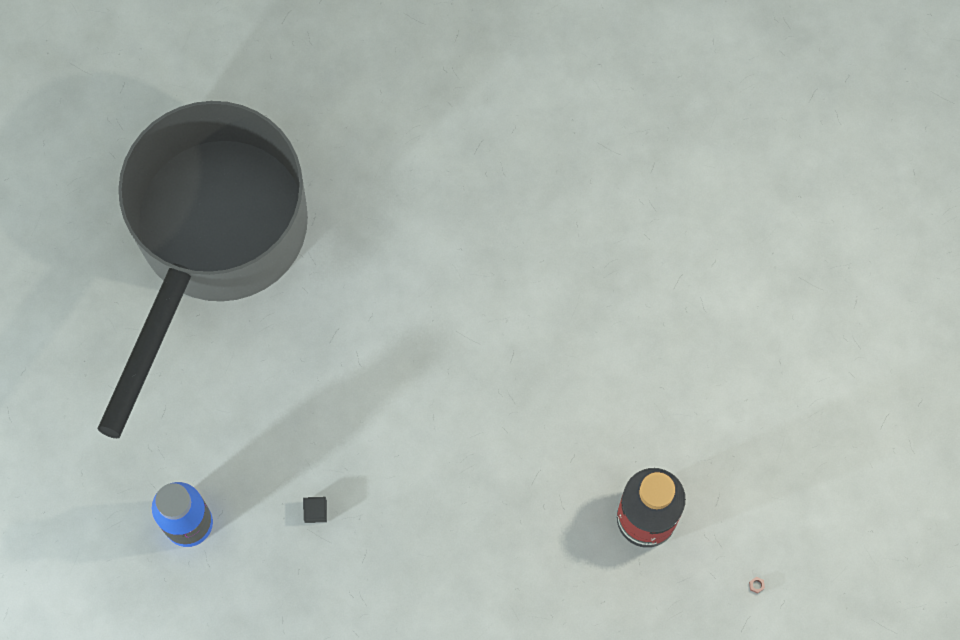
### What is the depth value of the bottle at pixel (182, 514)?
Around 1.92 meters.

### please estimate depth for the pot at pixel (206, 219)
About 2.10 meters from the camera.

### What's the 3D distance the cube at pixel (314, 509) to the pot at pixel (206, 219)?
About 0.31 meters, straight-line.

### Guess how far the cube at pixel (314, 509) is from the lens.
Maybe 2.00 meters.

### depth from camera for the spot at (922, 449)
2.04 meters.

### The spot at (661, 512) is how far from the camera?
1.91 meters.

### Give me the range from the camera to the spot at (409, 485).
I'd estimate 2.03 meters.

